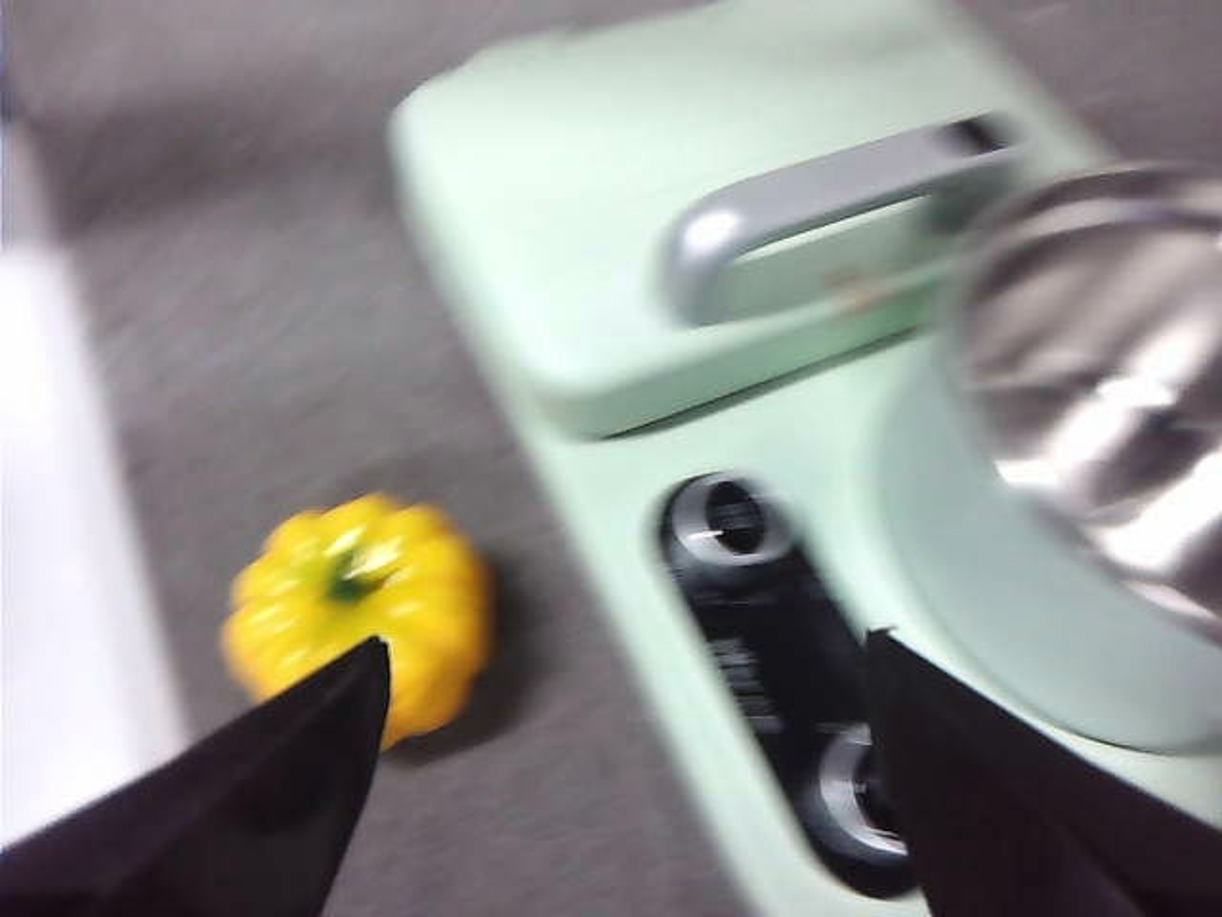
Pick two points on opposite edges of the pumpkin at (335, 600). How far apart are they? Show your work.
Real span ≈ 8.3 cm
Endpoints: (246, 567), (487, 658)
Span in pixels = sqrt((487 - 246)^2 + (658 - 567)^2) = 258 px
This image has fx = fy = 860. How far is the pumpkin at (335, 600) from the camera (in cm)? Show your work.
Distance from the camera = focal length * real span / span in pixels = 860 * 8.3 / 258 = 27.7 cm
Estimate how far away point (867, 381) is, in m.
0.320
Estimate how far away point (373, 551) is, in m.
0.281
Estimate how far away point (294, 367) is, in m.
0.372
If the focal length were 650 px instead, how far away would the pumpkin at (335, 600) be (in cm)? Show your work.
Distance from the camera = focal length * real span / span in pixels = 650 * 8.3 / 258 = 20.9 cm
